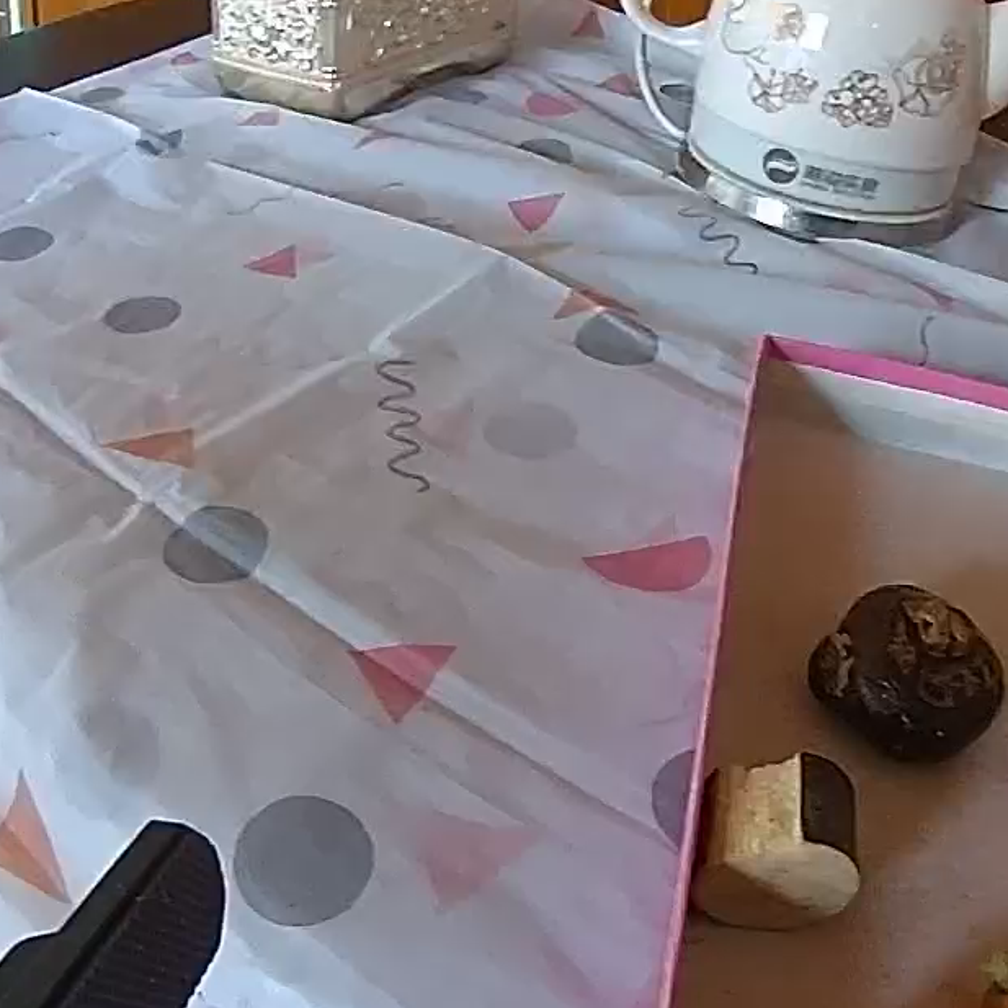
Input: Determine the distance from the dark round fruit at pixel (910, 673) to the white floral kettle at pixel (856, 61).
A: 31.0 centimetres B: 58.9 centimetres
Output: A
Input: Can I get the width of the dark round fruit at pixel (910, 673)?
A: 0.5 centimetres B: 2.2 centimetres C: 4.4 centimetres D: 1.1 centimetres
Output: C
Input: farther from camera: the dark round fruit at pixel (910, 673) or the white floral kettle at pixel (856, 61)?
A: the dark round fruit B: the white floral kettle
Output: B
